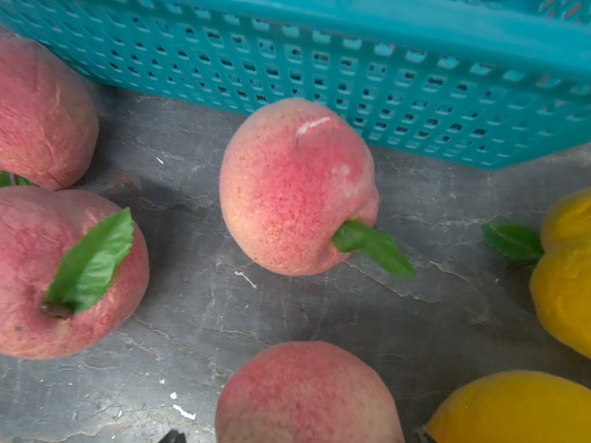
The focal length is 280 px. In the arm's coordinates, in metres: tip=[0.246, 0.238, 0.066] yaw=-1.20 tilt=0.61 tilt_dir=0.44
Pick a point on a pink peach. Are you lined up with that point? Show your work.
Pink peach: pixel (296, 184)
Where the gripper would land, going straight down: (299, 415)
Offset right in the image ≈ -0.001 m
Offset up in the image ≈ 0.074 m
Image right, in the arm's axes = (cos(yaw), sin(yaw)) = (cos(-1.20), sin(-1.20)) = (0.362, -0.932)
Image up, in the arm's axes = (-sin(yaw), cos(yaw)) = (0.932, 0.362)
Move = offset right × image right + offset up × image up = -0.001 × (0.362, -0.932) + 0.074 × (0.932, 0.362) = (0.069, 0.028) m
Goal = tip + move = (0.246, 0.238) + (0.069, 0.028) = (0.315, 0.266) m
Length of the move = √(0.069² + 0.028²) = 0.074 m
Lined up (within 0.02 m)? 0.074 ≥ 0.02, so no
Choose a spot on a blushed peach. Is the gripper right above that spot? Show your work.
Blushed peach: pixel (5, 237)
Where the gripper would land, going straight down: (299, 415)
Offset right in the image ≈ -0.104 m
Offset up in the image ≈ 0.055 m
Image right, in the arm's axes = (cos(yaw), sin(yaw)) = (cos(-1.20), sin(-1.20)) = (0.362, -0.932)
Image up, in the arm's axes = (-sin(yaw), cos(yaw)) = (0.932, 0.362)
Move = offset right × image right + offset up × image up = -0.104 × (0.362, -0.932) + 0.055 × (0.932, 0.362) = (0.014, 0.117) m
Goal = tip + move = (0.246, 0.238) + (0.014, 0.117) = (0.260, 0.355) m
Length of the move = √(0.014² + 0.117²) = 0.118 m
Lined up (within 0.02 m)? 0.118 ≥ 0.02, so no
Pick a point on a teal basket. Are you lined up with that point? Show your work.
Teal basket: pixel (488, 85)
Where the gripper would land, going straight down: (299, 415)
Offset right in the image ≈ 0.067 m
Offset up in the image ≈ 0.106 m
Image right, in the arm's axes = (cos(yaw), sin(yaw)) = (cos(-1.20), sin(-1.20)) = (0.362, -0.932)
Image up, in the arm's axes = (-sin(yaw), cos(yaw)) = (0.932, 0.362)
Move = offset right × image right + offset up × image up = 0.067 × (0.362, -0.932) + 0.106 × (0.932, 0.362) = (0.123, -0.024) m
Goal = tip + move = (0.246, 0.238) + (0.123, -0.024) = (0.369, 0.214) m
Length of the move = √(0.123² + (-0.024)²) = 0.125 m
Lined up (within 0.02 m)? 0.125 ≥ 0.02, so no
